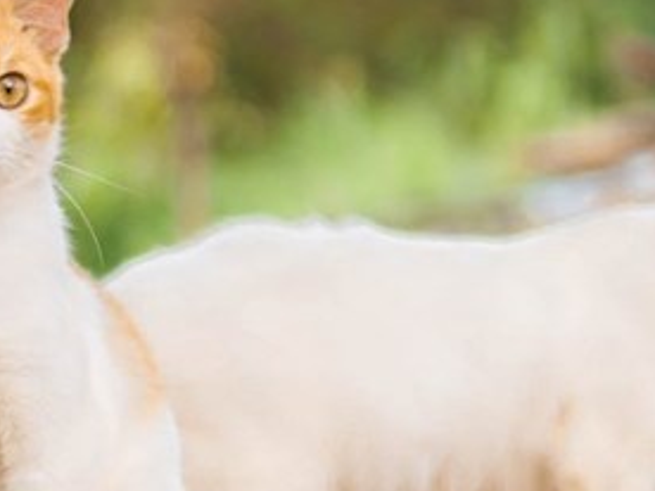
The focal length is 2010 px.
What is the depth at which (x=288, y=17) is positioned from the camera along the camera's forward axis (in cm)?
1372

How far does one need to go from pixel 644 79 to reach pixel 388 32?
1.97 m

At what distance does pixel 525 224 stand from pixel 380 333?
26.7 ft

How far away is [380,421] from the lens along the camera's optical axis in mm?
3382

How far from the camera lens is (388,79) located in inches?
541

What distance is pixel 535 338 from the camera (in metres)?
3.48

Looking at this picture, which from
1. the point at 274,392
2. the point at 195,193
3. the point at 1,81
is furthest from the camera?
the point at 195,193

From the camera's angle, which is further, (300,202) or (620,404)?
(300,202)

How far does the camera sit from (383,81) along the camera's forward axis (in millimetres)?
13770

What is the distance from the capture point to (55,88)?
9.18ft

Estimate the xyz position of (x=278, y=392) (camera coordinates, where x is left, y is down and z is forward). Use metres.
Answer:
(0.08, 0.24, 3.37)

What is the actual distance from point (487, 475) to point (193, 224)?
27.7ft

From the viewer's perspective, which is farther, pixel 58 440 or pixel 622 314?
pixel 622 314

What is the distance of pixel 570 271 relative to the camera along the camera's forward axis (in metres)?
3.59

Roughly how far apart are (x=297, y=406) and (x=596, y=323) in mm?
543

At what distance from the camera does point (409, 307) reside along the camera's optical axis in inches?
137

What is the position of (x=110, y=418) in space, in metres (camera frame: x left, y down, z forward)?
(0.31, 0.25, 2.86)

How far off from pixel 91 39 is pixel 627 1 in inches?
138

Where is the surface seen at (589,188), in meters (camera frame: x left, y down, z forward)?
(-1.51, -0.33, 11.84)

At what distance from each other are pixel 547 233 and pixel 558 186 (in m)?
8.27

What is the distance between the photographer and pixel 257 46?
45.1ft

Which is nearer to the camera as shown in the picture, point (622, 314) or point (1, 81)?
point (1, 81)

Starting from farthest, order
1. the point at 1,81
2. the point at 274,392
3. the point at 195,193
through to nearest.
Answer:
1. the point at 195,193
2. the point at 274,392
3. the point at 1,81
